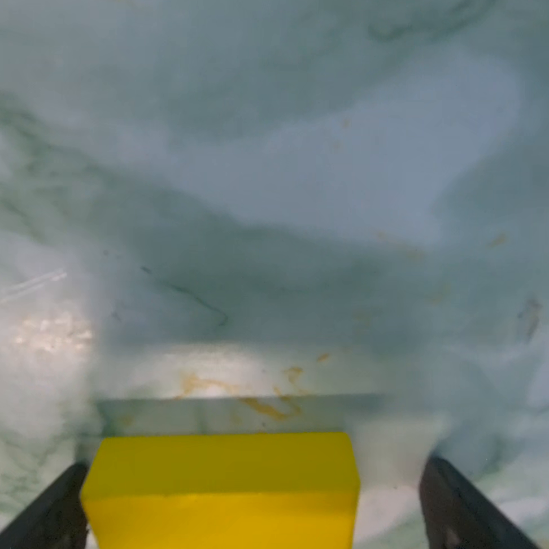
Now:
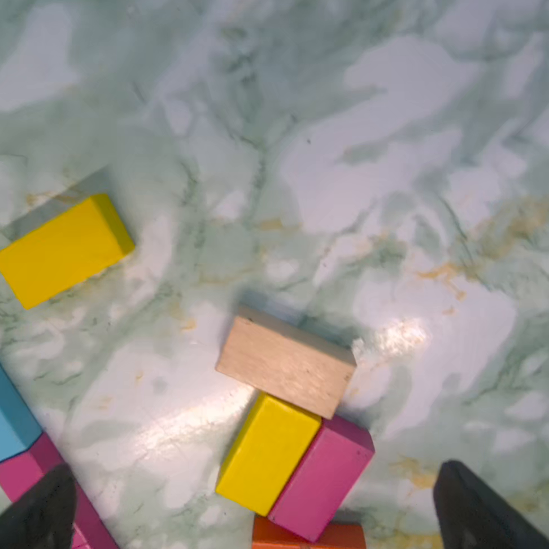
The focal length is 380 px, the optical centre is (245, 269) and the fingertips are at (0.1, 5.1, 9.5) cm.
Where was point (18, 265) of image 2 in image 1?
[134, 524]
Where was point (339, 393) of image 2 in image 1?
out of view
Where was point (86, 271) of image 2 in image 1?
out of view
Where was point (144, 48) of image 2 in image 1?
out of view
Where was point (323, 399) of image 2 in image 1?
out of view
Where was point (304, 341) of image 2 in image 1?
out of view
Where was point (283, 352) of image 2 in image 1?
out of view
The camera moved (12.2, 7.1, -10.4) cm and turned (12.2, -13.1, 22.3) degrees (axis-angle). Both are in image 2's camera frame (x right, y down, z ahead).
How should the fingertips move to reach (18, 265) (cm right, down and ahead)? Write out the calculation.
Same point in image 1: (134, 524)
Lens distortion: small
With the camera's turn undone = (134, 524) rotated by (-12.2, 13.1, -22.3) degrees = (350, 669)
Disparity in y = 669 - 265 = 404 px
Pixels from centre = 669 - 269 = 400 px
Depth = (focal length * move down - pixels from centre * move ahead) / disparity = (380 * 7.1 - 400 * (-10.4)) / 404 = (2698 - (-4160)) / 404 = 6858 / 404 = 17.0 cm
Right of the camera = (x - centre x) * depth / focal length = (18 - 245) * 17.0 / 380 = -10.2 cm
Down from the camera = (y - centre y) * depth / focal length = (265 - 269) * 17.0 / 380 = -0.2 cm
Offset = (right, down, depth) - fingertips = (-10.2, -0.2, 17.0) - (0.1, 5.1, 9.5) = (-10.3, -5.3, 7.5) cm
Between the fingers? no
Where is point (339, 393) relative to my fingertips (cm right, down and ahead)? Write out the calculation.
Same point in image 1: out of view, so can't triangulate
Estimated depth ~ 17.8 cm
Right of the camera ~ 4.4 cm
Down from the camera ~ 5.4 cm
Offset = (right, down, depth) - fingertips = (4.4, 5.4, 17.8) - (0.1, 5.1, 9.5) = (4.3, 0.3, 8.3) cm
Between the fingers? no
